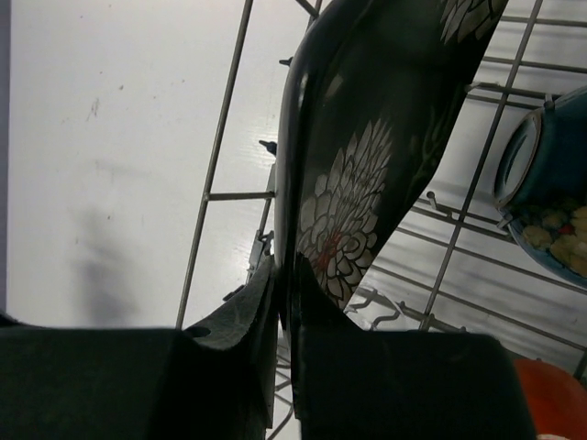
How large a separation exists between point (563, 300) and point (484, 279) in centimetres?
5.7

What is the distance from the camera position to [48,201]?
0.611 m

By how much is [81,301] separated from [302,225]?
608mm

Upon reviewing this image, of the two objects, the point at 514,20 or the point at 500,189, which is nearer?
the point at 500,189

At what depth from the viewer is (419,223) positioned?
0.327 meters

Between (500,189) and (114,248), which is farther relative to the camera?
(114,248)

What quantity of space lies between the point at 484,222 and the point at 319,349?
301mm

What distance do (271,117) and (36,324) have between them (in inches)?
24.62

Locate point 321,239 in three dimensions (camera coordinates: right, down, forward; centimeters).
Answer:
(0.9, 0.9, 15.1)

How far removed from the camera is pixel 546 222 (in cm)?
18.5

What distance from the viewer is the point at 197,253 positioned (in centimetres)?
46.0

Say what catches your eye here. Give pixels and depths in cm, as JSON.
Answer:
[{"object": "plate", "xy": [367, 165], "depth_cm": 15.4}]

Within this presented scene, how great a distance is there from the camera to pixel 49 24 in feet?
1.845

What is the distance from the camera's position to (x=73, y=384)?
0.101 feet

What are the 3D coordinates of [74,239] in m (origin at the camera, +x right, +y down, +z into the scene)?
(-0.371, 0.035, 0.585)

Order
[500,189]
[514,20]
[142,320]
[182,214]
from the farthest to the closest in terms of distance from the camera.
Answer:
[142,320], [182,214], [514,20], [500,189]

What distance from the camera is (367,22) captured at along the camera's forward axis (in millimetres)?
103

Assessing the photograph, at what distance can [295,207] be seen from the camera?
0.108 metres
